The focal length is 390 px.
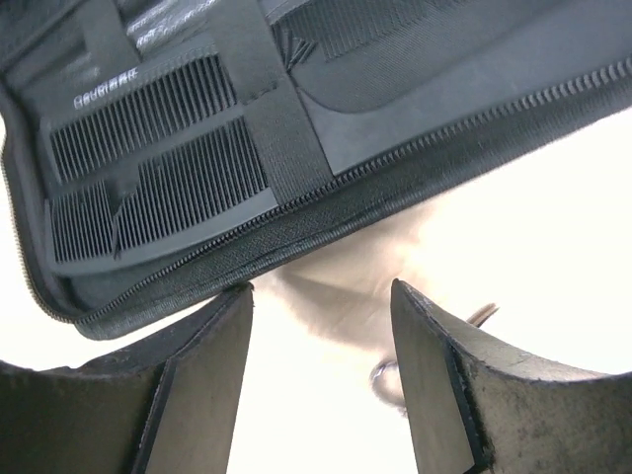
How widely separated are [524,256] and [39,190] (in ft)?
0.63

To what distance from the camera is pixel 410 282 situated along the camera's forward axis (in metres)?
0.16

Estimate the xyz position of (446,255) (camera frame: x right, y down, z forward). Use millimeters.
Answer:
(48, 5, 152)

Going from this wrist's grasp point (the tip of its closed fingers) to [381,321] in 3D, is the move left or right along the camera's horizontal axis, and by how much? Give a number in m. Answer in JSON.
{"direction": "right", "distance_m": 0.026}

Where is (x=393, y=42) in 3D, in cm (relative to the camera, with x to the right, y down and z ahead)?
(2.2, -6.4, 12.4)

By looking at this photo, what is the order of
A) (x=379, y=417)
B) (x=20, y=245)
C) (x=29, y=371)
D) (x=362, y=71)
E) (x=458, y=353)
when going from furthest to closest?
(x=379, y=417), (x=20, y=245), (x=362, y=71), (x=458, y=353), (x=29, y=371)

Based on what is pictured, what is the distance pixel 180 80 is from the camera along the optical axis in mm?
137

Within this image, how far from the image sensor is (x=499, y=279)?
0.495 feet

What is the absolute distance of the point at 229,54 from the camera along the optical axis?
133 mm

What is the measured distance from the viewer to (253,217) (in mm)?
134

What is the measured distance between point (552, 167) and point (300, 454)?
0.17 metres

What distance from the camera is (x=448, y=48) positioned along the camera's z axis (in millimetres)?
122

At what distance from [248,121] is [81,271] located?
0.08 metres

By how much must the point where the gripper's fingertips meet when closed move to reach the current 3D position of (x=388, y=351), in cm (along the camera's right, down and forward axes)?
(2.9, 2.9, 1.9)

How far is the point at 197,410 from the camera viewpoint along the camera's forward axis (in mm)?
86

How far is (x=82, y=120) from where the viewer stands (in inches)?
5.79

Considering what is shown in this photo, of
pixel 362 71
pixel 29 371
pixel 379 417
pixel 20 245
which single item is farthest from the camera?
pixel 379 417

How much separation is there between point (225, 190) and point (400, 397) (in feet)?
0.39

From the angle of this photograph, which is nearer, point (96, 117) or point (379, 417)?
point (96, 117)

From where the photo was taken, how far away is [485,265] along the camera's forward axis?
5.92 inches

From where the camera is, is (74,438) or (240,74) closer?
(74,438)

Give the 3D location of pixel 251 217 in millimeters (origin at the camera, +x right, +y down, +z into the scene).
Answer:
(-25, -9, 134)

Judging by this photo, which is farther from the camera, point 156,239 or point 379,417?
point 379,417

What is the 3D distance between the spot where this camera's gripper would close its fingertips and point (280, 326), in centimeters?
3.7

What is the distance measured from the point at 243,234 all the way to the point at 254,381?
0.09m

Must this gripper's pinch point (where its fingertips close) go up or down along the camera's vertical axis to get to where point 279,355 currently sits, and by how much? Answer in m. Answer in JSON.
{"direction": "down", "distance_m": 0.034}

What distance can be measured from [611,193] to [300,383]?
14.8 cm
